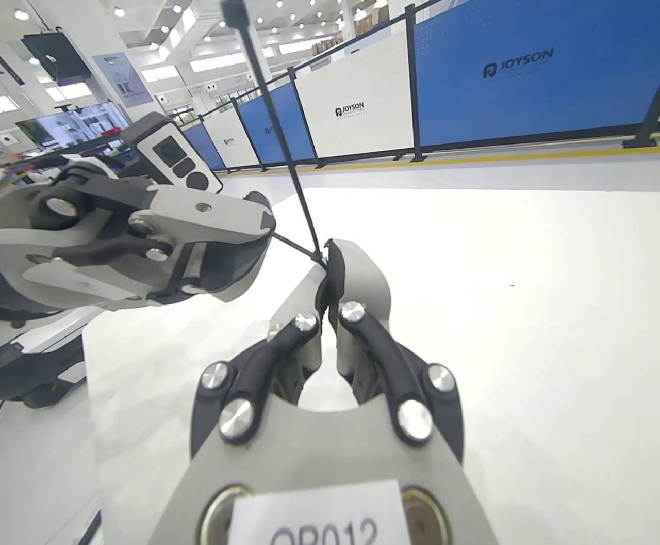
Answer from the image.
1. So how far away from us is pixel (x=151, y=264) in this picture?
0.4 ft.
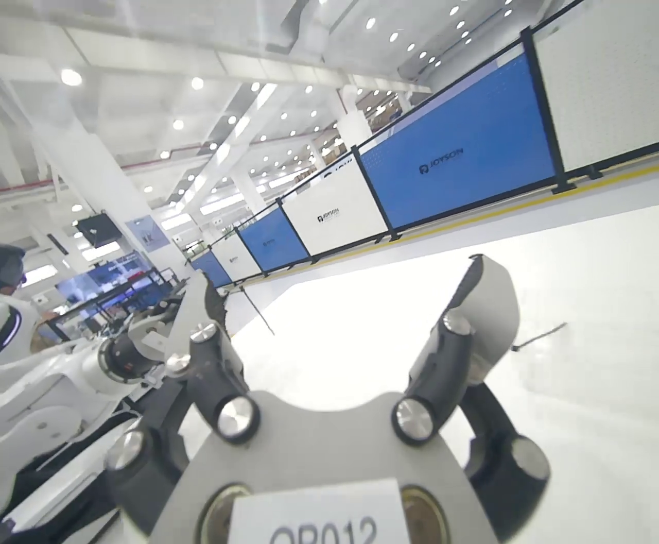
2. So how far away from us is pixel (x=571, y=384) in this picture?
0.6 ft.
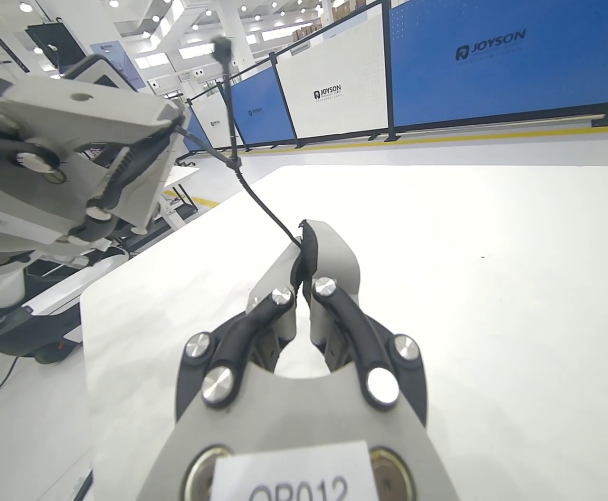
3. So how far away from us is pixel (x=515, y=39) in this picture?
4.6 ft.
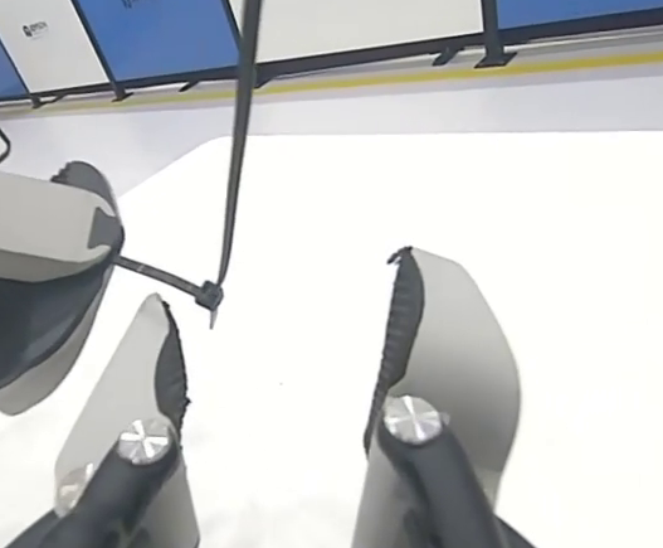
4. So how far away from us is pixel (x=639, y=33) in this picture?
7.2 ft.
